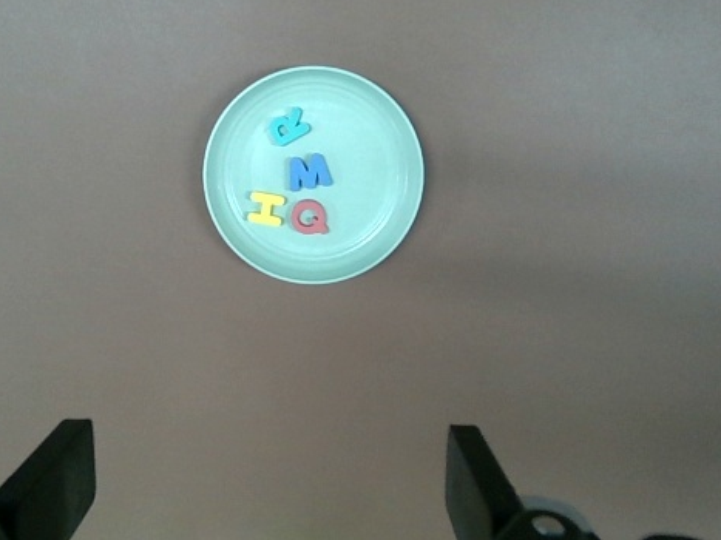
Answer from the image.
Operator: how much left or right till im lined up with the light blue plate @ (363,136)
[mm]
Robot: 60 mm right
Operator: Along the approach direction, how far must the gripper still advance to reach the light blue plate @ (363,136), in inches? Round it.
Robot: 16 in
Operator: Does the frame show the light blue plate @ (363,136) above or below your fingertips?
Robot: above
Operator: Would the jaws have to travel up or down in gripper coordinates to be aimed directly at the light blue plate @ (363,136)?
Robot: up
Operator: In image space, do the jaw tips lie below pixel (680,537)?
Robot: no
